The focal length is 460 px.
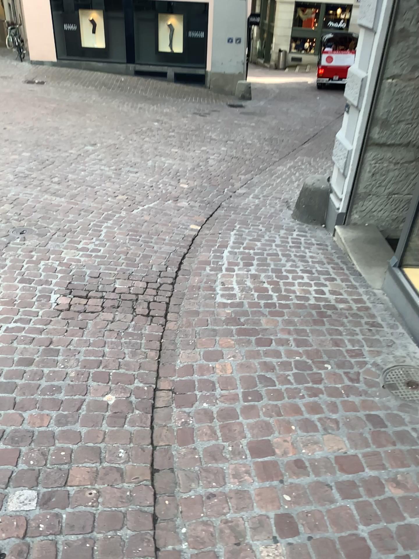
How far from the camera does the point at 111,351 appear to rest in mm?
2436

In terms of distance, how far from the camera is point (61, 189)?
4781mm

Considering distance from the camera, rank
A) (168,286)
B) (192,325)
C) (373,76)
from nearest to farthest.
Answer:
(192,325) < (168,286) < (373,76)

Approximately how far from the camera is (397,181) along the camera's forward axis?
3.96m

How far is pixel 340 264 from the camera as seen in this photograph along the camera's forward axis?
141 inches

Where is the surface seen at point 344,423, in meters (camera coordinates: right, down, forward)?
(0.59, 0.65, 2.00)

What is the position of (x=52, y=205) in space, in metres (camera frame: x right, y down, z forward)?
(-1.48, -0.65, 4.39)

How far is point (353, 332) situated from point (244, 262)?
1142 millimetres

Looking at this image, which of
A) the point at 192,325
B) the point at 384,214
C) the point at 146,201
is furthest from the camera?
the point at 146,201

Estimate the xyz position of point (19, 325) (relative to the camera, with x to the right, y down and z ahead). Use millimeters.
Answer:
(-1053, 289, 2580)

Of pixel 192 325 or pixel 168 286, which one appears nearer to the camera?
pixel 192 325

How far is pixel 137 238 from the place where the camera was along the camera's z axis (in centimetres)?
391

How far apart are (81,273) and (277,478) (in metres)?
2.03

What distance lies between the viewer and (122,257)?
353 cm

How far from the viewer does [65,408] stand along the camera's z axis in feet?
6.62

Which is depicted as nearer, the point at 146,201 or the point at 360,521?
the point at 360,521

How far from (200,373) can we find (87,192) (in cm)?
307

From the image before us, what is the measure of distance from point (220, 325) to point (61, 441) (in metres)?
1.16

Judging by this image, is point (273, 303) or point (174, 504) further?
point (273, 303)

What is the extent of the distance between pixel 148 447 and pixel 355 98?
306cm

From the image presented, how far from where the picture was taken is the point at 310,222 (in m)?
4.44

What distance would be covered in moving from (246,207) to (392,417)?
3.15 metres

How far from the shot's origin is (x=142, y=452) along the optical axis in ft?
6.05
